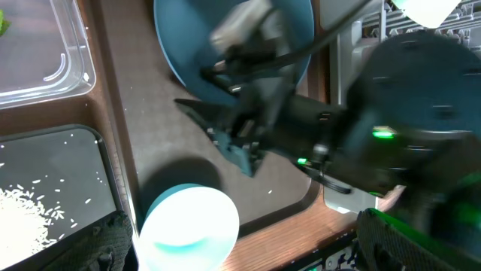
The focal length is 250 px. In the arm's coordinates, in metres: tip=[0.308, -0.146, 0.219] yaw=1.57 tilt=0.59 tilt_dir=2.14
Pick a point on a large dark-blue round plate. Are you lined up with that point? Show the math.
Large dark-blue round plate: at (188, 18)
Spot straight below the gripper: (148, 137)
Offset right in the image ≈ 0.050 m
Offset up in the image ≈ 0.141 m
Image right, in the arm's axes = (cos(yaw), sin(yaw)) = (cos(1.57), sin(1.57)) = (0.001, 1.000)
Image up, in the arm's axes = (-sin(yaw), cos(yaw)) = (-1.000, 0.001)
Move = offset right · image right + offset up · image up = 0.050 · (0.001, 1.000) + 0.141 · (-1.000, 0.001) = (-0.141, 0.050) m
New position = tip + move = (0.308, -0.146) + (-0.141, 0.050) = (0.167, -0.096) m
Distance to move = √((-0.141)² + 0.050²) = 0.150 m
Lined up (within 0.02 m)? 0.150 ≥ 0.02, so no
